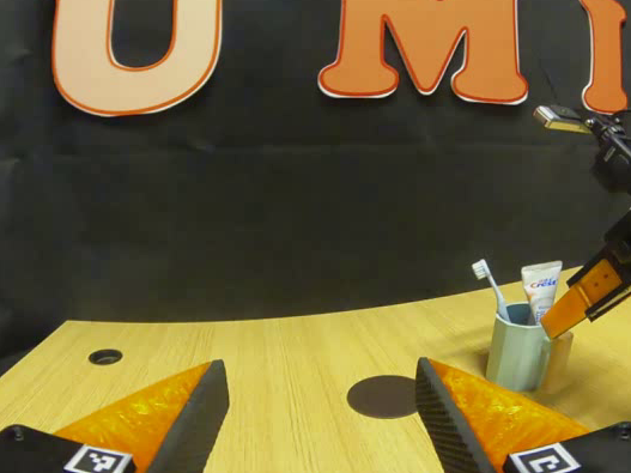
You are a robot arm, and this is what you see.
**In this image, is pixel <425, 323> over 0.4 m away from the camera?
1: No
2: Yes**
2

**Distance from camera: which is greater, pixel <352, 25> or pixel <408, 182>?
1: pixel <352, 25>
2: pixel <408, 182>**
2

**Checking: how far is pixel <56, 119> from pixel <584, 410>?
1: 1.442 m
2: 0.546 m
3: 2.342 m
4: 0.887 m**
4

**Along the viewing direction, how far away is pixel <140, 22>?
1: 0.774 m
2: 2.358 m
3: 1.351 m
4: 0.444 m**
4

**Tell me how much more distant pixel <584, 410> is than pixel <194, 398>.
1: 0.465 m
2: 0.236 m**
2

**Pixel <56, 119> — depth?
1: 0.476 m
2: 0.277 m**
1

